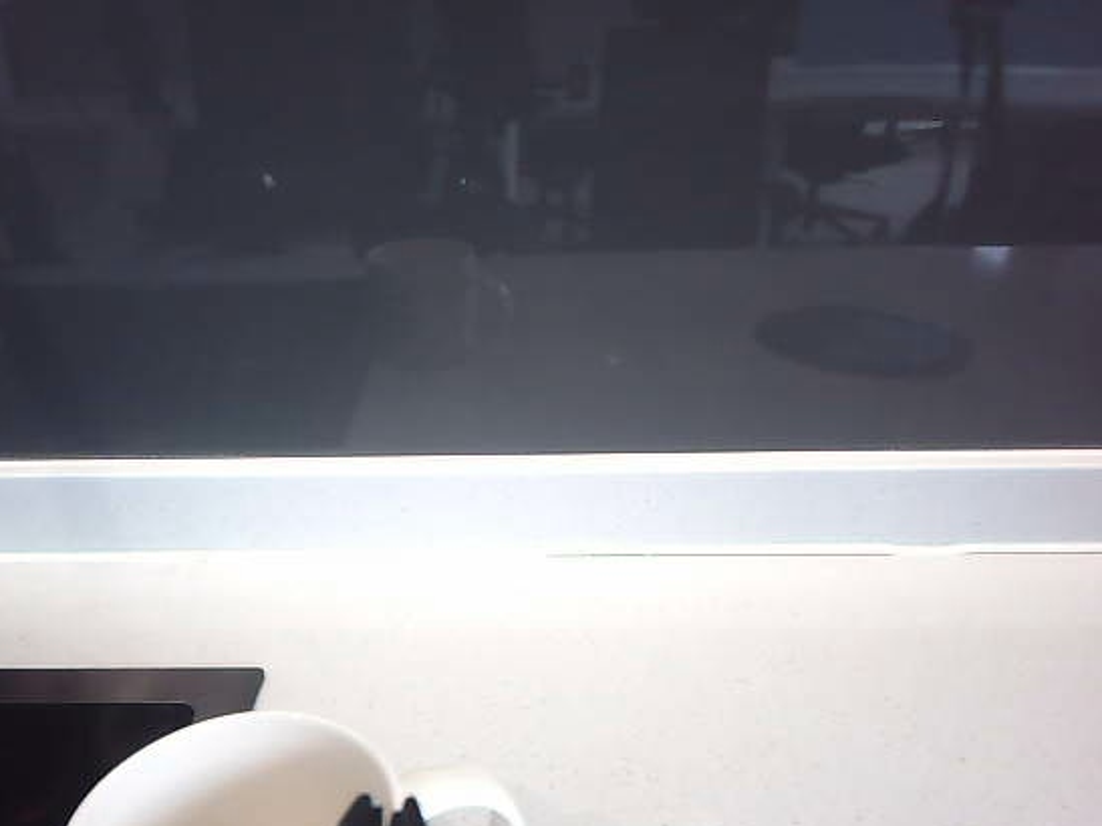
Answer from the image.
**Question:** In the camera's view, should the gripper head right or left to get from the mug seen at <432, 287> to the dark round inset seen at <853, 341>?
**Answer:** Right.

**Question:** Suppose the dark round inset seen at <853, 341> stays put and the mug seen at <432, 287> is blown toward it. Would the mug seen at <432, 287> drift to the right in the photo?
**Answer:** Yes.

